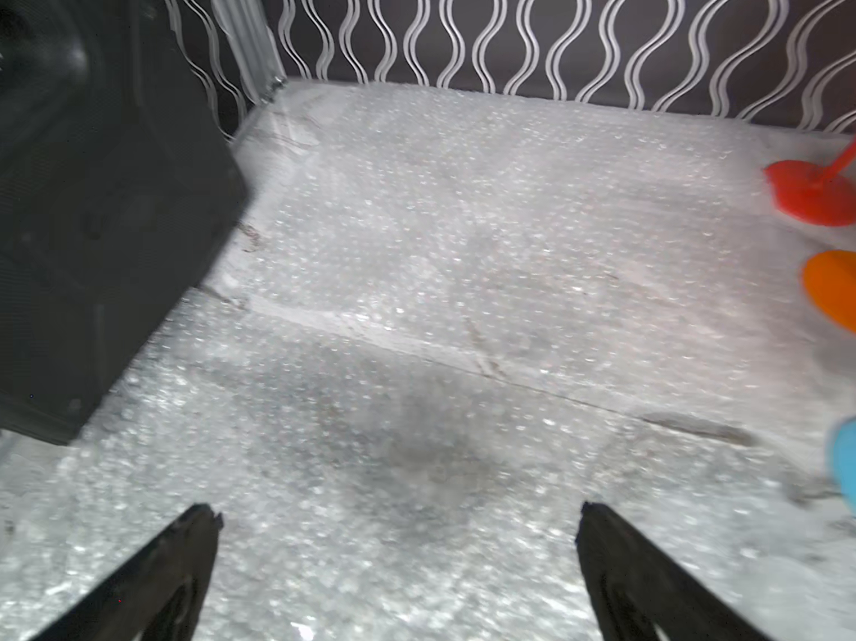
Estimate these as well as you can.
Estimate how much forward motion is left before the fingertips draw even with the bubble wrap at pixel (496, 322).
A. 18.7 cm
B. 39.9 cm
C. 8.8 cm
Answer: A
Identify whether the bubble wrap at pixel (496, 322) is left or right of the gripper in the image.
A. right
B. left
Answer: A
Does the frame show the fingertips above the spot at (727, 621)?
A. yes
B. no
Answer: A
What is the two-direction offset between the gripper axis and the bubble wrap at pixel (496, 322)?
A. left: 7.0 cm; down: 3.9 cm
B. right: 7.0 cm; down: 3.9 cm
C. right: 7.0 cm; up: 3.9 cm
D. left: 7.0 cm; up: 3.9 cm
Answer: B
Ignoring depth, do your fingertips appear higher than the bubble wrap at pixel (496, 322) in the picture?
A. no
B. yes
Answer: A
